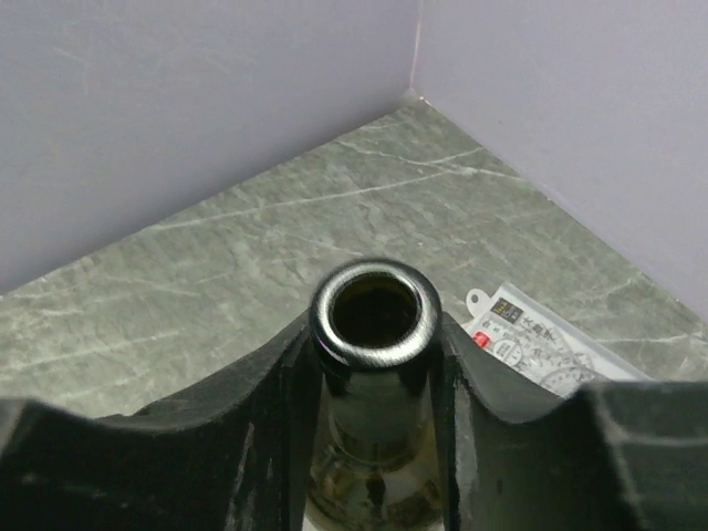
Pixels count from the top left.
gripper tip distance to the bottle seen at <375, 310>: 0.02 metres.
